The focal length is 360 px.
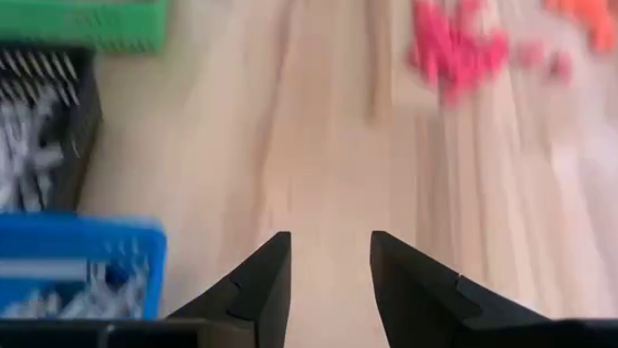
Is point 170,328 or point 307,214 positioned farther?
point 307,214

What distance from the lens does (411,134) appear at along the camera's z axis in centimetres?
29.0

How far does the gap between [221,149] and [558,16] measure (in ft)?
1.250

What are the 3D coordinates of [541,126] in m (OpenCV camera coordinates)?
(0.201, -0.041, 0.314)

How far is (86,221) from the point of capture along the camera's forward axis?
0.169 m

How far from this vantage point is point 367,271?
0.235 m

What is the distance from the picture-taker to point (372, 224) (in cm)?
25.1

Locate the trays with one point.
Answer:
(115,244)

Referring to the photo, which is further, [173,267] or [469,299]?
[173,267]

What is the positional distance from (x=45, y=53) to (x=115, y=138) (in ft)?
0.212

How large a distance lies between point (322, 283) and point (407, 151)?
0.123 metres

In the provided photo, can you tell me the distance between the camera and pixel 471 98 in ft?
1.037

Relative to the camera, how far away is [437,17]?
341mm

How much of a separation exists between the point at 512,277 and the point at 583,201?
0.098 metres

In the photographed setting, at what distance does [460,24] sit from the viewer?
0.352 m

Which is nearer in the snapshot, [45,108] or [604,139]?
[45,108]

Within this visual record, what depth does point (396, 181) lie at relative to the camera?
0.882ft

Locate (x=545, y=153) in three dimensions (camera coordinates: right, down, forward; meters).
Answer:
(0.198, -0.017, 0.301)
